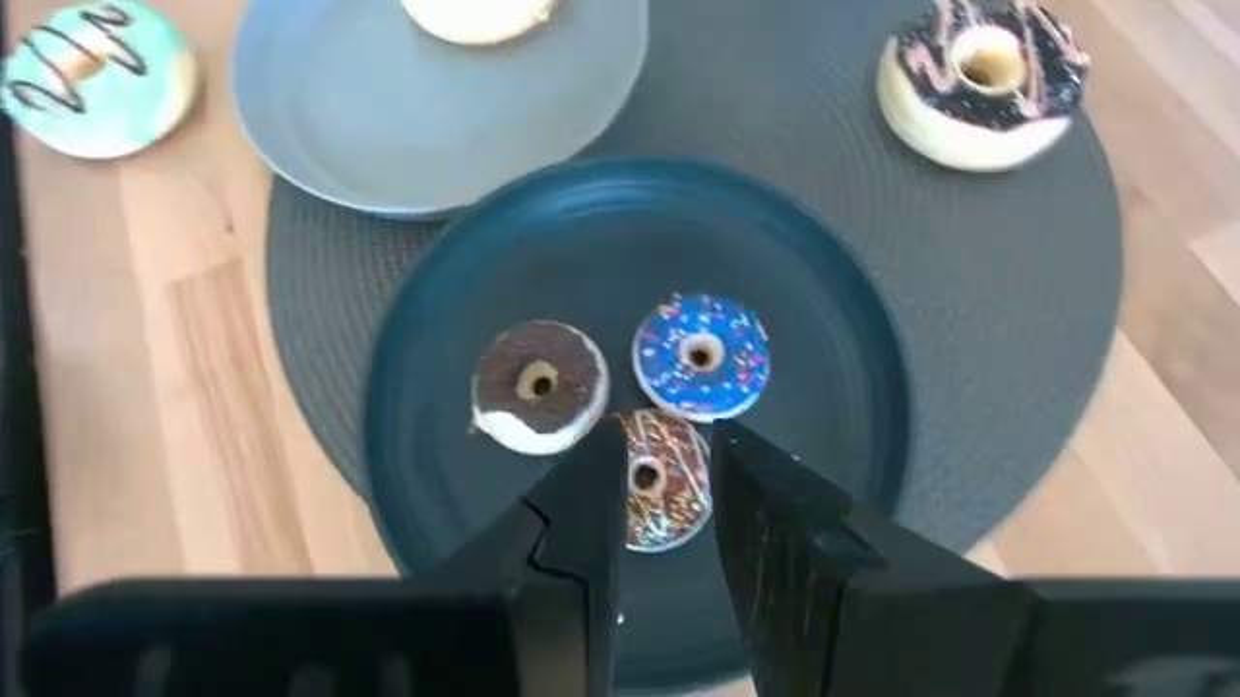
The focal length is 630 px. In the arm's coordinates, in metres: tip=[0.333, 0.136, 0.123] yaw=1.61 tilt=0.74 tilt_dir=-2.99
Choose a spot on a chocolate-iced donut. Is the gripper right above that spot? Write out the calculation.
Chocolate-iced donut: at (979, 72)
Where the gripper would land: (684, 524)
Error right in the picture ≈ 0.130 m
Error up in the picture ≈ 0.180 m
Picture right, in the arm's axes = (cos(yaw), sin(yaw)) = (cos(1.61), sin(1.61)) = (-0.039, 0.999)
Picture up, in the arm's axes = (-sin(yaw), cos(yaw)) = (-0.999, -0.039)
Move = error right × picture right + error up × picture up = 0.130 × (-0.039, 0.999) + 0.180 × (-0.999, -0.039) = (-0.185, 0.123) m
New position = tip + move = (0.333, 0.136) + (-0.185, 0.123) = (0.148, 0.259) m
Distance to move = √((-0.185)² + 0.123²) = 0.222 m
Lined up (within 0.02 m)? 0.222 ≥ 0.02, so no
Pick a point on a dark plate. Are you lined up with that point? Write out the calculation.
Dark plate: at (446, 446)
Where the gripper would land: (684, 524)
Error right in the picture ≈ -0.087 m
Error up in the picture ≈ 0.029 m
Picture right, in the arm's axes = (cos(yaw), sin(yaw)) = (cos(1.61), sin(1.61)) = (-0.039, 0.999)
Picture up, in the arm's axes = (-sin(yaw), cos(yaw)) = (-0.999, -0.039)
Move = error right × picture right + error up × picture up = -0.087 × (-0.039, 0.999) + 0.029 × (-0.999, -0.039) = (-0.026, -0.088) m
New position = tip + move = (0.333, 0.136) + (-0.026, -0.088) = (0.307, 0.048) m
Distance to move = √((-0.026)² + (-0.088)²) = 0.092 m
Lined up (within 0.02 m)? 0.092 ≥ 0.02, so no
